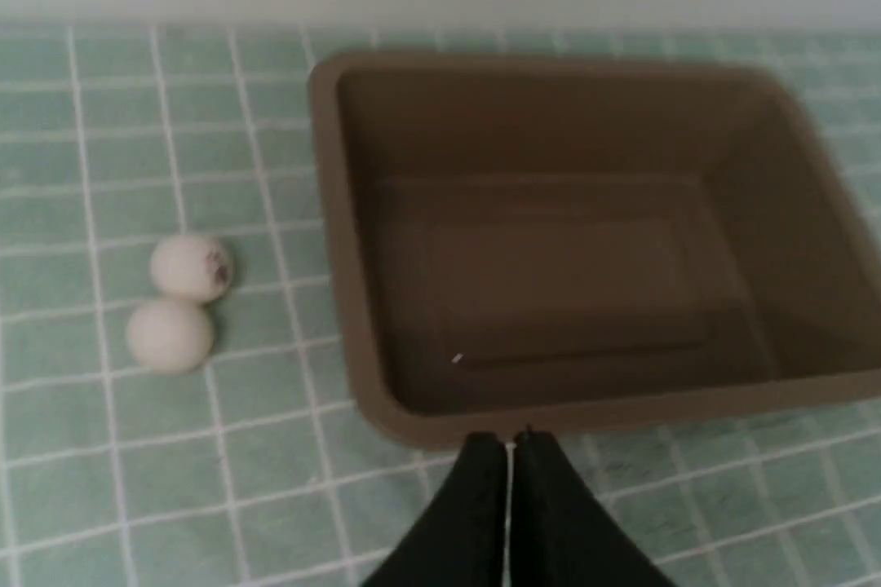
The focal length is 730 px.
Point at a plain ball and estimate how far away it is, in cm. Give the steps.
Location: (168, 327)
Opposite edges: (170, 297), (170, 373)
Apparent size = 373 - 297 = 76 px
Physical size ≈ 3.8 cm
Depth = focal length · physical size / apparent size = 730 · 3.8 / 76 = 36.5 cm
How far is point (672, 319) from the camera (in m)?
0.470
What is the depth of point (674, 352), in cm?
45.9
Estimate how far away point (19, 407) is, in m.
0.358
